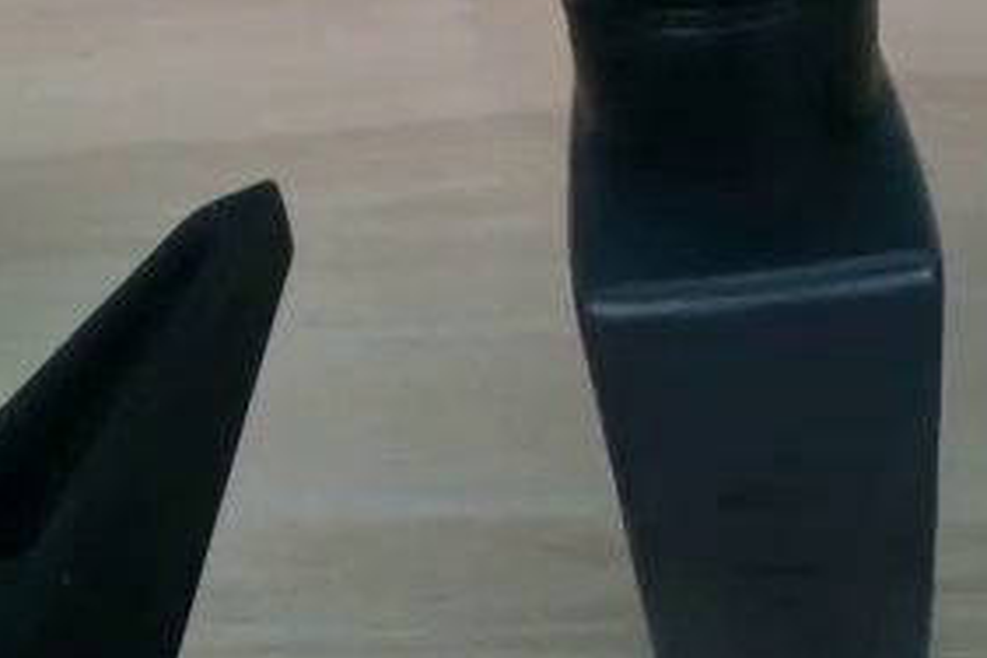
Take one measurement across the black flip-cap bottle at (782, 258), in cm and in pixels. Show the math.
Physical size ≈ 3.3 cm
Opposite edges: (571, 285), (936, 239)
Apparent size = √((936 − 571)² + (285 − 239)²) = 368 px
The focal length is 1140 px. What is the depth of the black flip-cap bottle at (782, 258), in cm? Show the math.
Depth = focal length × physical size / apparent size = 1140 × 3.3 / 368 = 10.2 cm
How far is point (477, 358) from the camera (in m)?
0.264
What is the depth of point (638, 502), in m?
0.117
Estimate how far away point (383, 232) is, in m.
0.305
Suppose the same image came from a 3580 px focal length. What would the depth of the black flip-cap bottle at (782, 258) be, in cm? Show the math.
Depth = focal length × physical size / apparent size = 3580 × 3.3 / 368 = 32.1 cm
